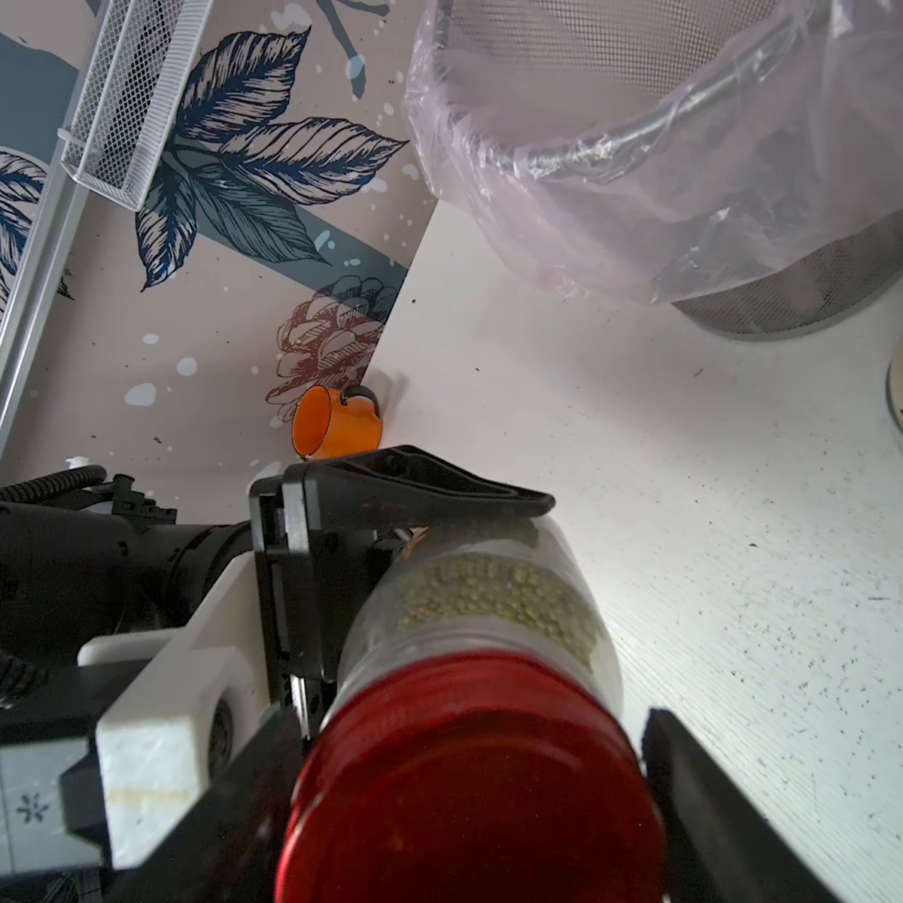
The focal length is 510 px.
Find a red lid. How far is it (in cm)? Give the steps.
Location: (473, 788)
Edge pixels: (299, 778), (642, 778)
Size in the image = 642 - 299 = 343 px
True size ≈ 5.0 cm
Depth = focal length * true size / size in the image = 510 * 5.0 / 343 = 7.4 cm
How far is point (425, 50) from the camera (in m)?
0.27
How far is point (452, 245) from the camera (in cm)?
65.4
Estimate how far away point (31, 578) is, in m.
0.17
